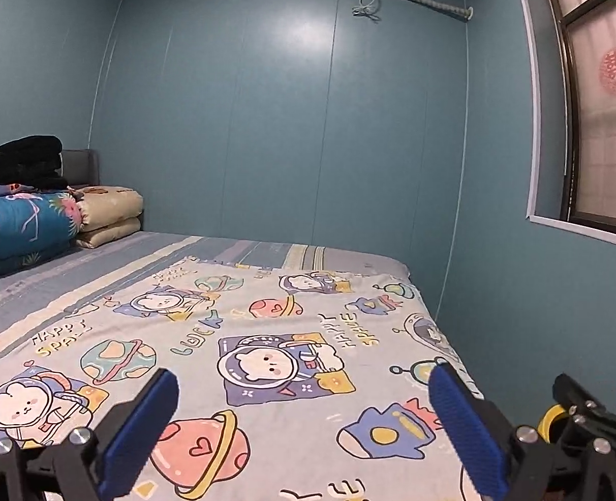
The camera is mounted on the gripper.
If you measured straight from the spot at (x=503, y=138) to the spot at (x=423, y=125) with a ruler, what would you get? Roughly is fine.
60 cm.
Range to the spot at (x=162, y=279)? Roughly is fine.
107 cm.
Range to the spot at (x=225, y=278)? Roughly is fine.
114 cm.
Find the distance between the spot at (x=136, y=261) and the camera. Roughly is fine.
127 cm.
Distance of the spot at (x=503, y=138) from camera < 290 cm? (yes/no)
Yes.
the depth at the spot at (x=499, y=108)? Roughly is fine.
120 cm.
